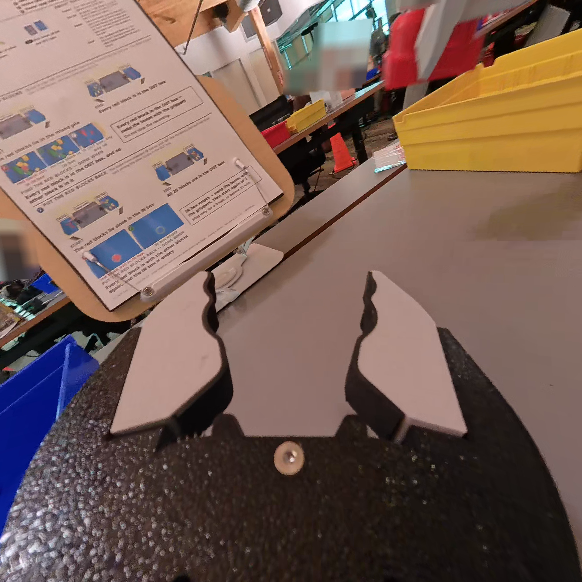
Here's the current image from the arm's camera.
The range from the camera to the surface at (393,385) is 67 millimeters.
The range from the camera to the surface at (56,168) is 302 millimeters.
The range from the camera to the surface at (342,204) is 523 millimeters.
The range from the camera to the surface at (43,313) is 1260 millimeters.
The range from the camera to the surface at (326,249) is 410 millimeters.
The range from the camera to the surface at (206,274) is 116 millimeters.
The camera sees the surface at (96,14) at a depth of 333 millimeters.
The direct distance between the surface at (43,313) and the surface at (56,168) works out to 1403 millimeters.
